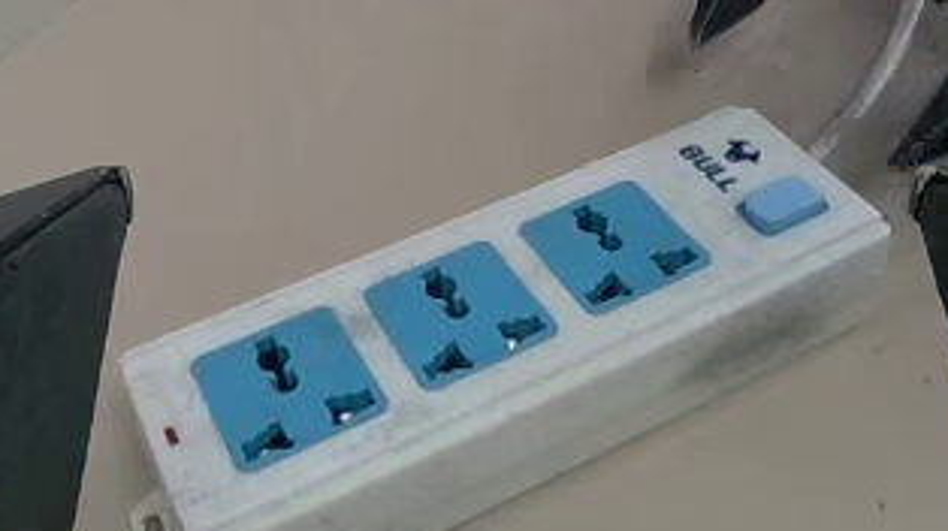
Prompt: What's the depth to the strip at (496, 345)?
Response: around 10.1 inches

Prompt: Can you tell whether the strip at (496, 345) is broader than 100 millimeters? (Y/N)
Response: N

